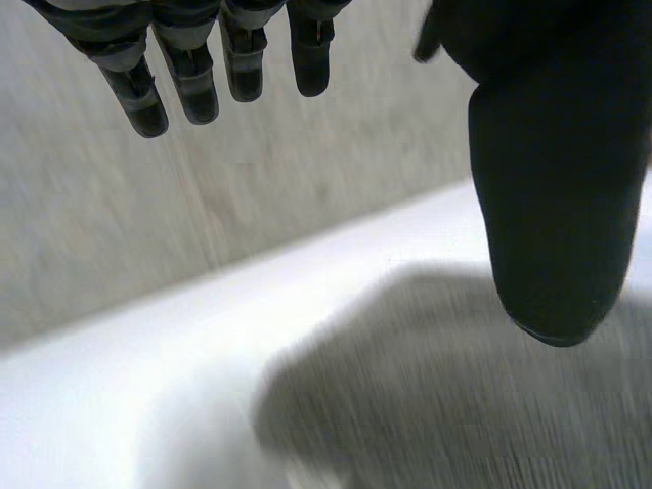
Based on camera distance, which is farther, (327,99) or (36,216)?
(327,99)

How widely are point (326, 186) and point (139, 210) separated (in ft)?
0.991

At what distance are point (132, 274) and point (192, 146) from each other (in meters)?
0.204

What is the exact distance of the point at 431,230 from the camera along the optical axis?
2.210 ft

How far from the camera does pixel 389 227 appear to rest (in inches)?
27.70

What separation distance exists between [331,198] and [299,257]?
0.462ft

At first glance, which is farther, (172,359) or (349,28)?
(349,28)

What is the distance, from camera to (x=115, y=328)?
502 mm

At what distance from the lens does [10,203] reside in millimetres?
493

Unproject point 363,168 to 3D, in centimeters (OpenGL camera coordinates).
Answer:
(6.9, 14.0, -73.8)

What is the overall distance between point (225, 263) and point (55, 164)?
261 millimetres

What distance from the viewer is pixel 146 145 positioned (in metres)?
0.557

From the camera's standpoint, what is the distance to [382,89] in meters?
0.733

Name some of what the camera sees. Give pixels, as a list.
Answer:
- towel (459, 399)

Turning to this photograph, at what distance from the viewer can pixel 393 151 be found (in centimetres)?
76.5

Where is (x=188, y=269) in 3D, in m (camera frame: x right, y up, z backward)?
(-0.209, -0.038, -0.611)

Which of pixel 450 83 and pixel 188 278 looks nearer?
pixel 188 278

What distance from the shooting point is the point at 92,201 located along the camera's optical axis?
0.535m
